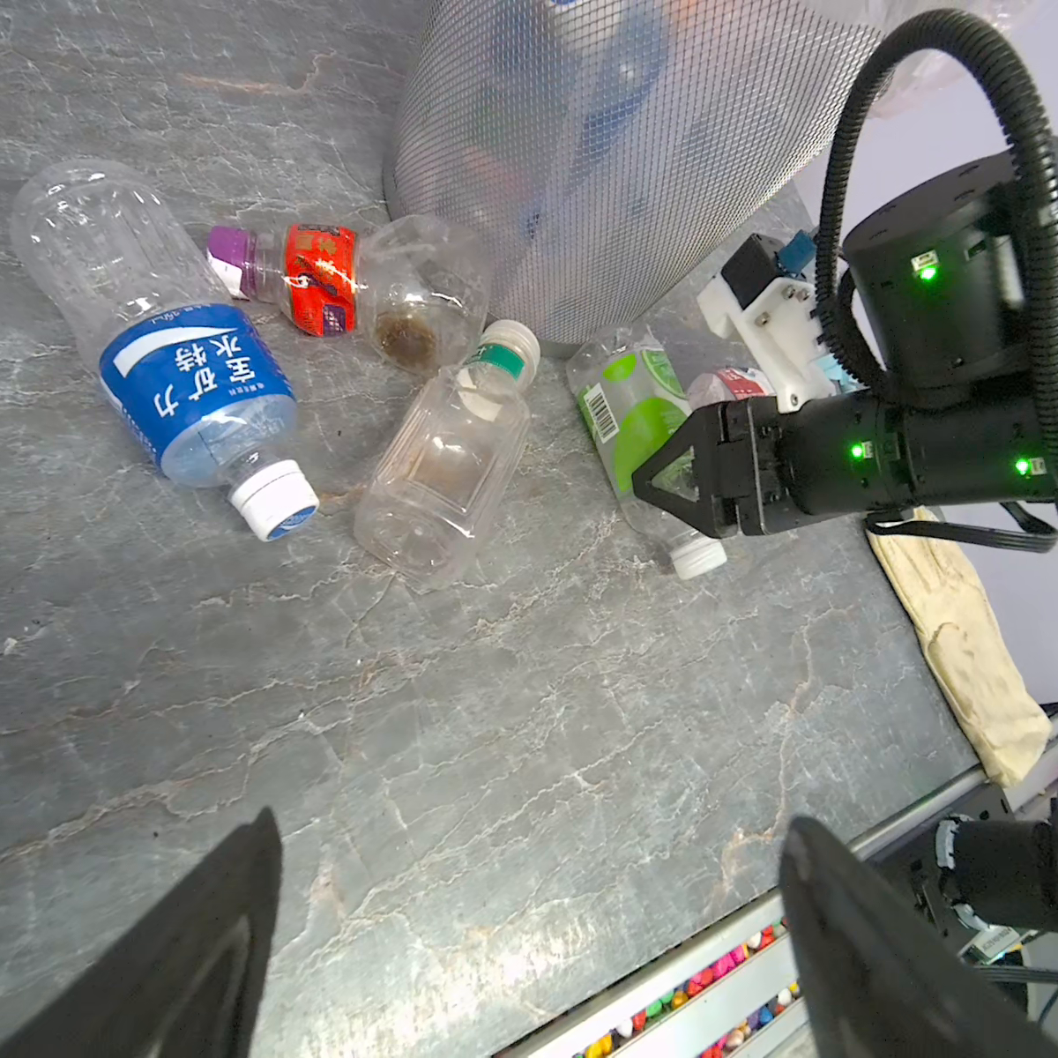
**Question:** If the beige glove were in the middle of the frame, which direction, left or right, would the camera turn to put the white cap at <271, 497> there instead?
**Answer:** left

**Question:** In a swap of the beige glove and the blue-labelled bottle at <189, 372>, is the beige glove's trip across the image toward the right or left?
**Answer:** left

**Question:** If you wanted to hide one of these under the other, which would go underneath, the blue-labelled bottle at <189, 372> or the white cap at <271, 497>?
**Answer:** the white cap

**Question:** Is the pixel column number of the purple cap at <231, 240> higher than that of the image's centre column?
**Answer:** no

